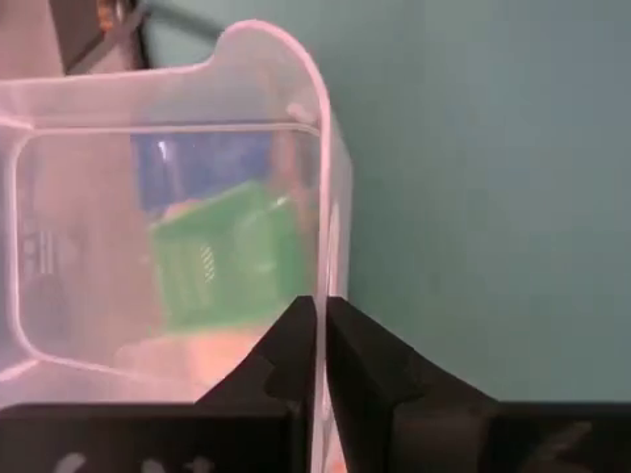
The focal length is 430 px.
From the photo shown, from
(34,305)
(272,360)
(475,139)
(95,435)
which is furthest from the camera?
(475,139)

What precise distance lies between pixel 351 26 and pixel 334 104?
72 millimetres

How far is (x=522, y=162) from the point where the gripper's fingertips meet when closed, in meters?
0.289

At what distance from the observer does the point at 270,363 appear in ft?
0.225

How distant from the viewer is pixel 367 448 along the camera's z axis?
0.070 m

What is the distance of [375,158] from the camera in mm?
403

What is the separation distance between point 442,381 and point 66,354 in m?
0.287

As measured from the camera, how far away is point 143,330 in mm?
276

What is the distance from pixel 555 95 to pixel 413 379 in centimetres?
33.0

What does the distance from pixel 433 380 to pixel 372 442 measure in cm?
1.4

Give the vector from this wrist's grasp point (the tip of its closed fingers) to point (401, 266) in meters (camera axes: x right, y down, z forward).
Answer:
(0.076, 0.007, 0.287)

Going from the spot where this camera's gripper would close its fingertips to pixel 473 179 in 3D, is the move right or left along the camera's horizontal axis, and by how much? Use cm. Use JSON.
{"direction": "right", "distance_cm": 12.7}

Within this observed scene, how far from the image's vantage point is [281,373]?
6.5cm

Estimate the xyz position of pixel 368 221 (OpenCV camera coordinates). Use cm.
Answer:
(4.9, -1.4, 41.0)

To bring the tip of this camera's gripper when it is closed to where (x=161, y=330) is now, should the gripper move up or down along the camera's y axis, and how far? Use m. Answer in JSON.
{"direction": "down", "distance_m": 0.043}

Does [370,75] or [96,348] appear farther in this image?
[370,75]

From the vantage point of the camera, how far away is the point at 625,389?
31.6 cm

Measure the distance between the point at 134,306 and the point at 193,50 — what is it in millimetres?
372

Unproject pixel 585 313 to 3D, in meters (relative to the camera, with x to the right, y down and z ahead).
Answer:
(0.196, 0.056, 0.325)

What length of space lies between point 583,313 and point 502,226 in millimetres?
83

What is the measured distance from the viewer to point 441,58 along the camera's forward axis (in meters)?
0.366

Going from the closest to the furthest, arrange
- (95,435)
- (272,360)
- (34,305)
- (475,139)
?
(95,435), (272,360), (34,305), (475,139)

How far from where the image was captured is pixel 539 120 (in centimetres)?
33.2

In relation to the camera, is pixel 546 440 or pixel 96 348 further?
pixel 96 348

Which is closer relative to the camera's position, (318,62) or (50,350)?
(50,350)

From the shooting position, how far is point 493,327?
1.177 feet

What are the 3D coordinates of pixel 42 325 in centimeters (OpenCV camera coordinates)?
(-18.4, 6.0, 27.1)
